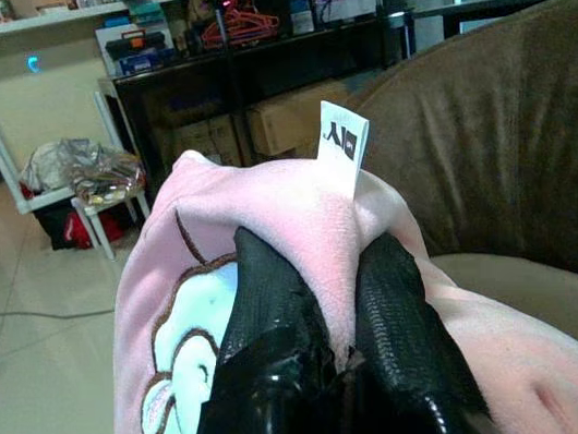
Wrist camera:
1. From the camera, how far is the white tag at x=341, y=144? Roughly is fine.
91 millimetres.
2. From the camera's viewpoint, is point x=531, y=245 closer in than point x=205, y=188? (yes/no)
No.
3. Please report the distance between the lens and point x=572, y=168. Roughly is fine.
578 millimetres.
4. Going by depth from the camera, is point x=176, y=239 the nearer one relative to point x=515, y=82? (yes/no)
Yes.
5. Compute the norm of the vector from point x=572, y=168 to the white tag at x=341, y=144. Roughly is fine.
606 millimetres.
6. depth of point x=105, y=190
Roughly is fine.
1777 millimetres.
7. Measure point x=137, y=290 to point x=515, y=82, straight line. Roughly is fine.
648 millimetres.
